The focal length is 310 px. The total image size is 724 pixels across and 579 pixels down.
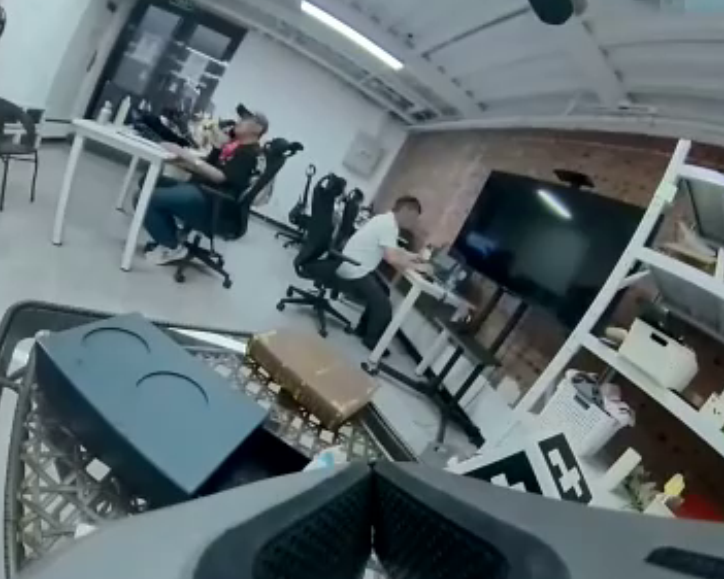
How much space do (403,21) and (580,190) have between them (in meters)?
2.60

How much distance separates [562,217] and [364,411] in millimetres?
1598

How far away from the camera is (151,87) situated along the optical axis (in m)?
3.75

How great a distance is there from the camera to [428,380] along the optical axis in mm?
2568

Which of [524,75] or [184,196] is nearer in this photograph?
[184,196]

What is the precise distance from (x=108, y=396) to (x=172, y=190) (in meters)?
1.91

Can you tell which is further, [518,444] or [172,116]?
[172,116]

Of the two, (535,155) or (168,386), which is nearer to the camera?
(168,386)

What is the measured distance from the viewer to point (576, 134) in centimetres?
215.5

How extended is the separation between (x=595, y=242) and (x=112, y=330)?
1.82 metres

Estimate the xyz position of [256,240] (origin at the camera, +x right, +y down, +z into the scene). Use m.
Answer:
(-1.304, -0.624, 3.756)

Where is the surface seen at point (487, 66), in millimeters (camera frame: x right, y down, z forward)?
(1267, -2295, 2701)

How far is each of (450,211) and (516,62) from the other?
161.9 centimetres

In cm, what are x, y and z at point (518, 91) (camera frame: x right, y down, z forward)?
(163.8, -211.8, 280.5)

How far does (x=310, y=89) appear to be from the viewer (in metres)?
4.41

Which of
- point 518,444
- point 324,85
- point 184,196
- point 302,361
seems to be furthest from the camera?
point 324,85

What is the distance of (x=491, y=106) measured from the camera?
3.41 m

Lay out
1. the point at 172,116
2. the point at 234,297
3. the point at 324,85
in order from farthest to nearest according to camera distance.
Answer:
1. the point at 324,85
2. the point at 172,116
3. the point at 234,297

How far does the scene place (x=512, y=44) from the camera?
85.68 inches

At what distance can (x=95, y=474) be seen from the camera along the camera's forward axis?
0.738 ft

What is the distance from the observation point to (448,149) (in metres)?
3.75

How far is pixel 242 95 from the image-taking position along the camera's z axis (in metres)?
4.20

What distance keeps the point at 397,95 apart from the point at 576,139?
3045mm
